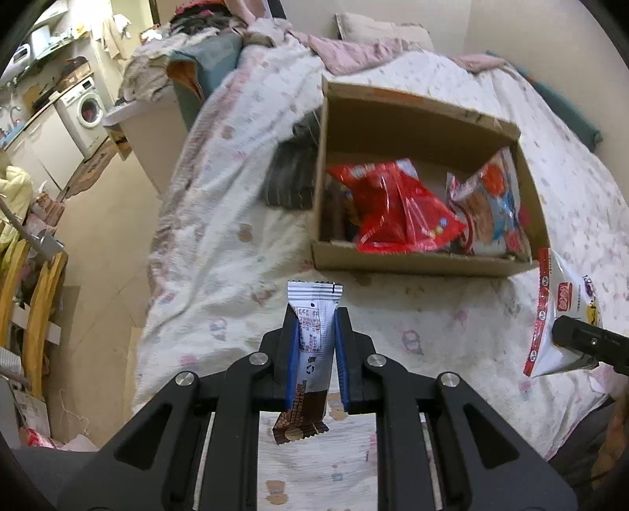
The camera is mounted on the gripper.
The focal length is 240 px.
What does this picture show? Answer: A black two-fingered gripper holds a snack bar wrapper above a bed with a printed sheet, where an open cardboard box has snack packets inside, while a second gripper at the right is at another packet.
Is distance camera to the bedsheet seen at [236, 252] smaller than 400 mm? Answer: Yep.
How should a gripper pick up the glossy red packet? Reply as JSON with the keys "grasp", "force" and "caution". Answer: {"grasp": "pinch a crimped edge or a loose fold of the packet", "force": "light", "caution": "avoid squeezing the middle, which could crush the contents or burst the packet"}
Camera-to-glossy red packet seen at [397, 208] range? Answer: 190 mm.
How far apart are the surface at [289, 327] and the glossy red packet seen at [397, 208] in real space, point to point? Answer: 139 mm.
